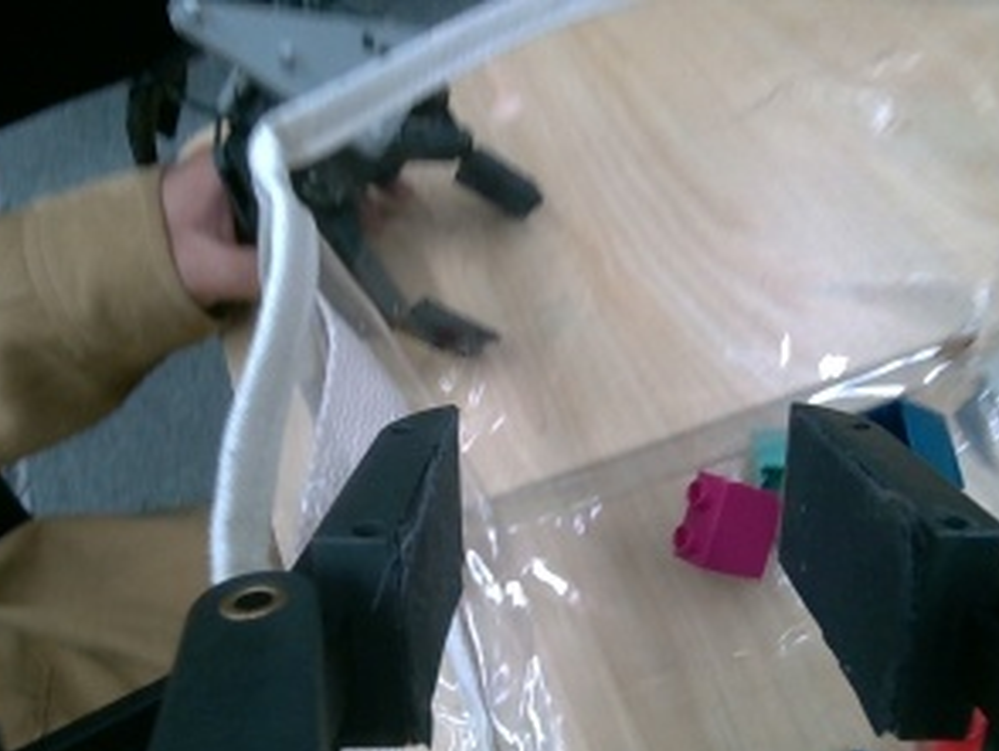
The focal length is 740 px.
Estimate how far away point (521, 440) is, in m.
0.321
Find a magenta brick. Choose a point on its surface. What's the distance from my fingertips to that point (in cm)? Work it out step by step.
Where the fingertips would meet: pixel (617, 464), depth ≈ 11.2 cm
Magenta brick: pixel (722, 538), depth ≈ 26.7 cm
Ahead = object depth - fingertip depth = 26.7 - 11.2 = 15.5 cm
Right of the fingertips ≈ 5.1 cm
Down from the fingertips ≈ 3.8 cm
Straight-line distance = √(ahead² + right² + down²) = √(15.5² + 5.1² + 3.8²) = 16.8 cm
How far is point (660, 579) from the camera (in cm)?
28.8
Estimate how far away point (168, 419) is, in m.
1.170
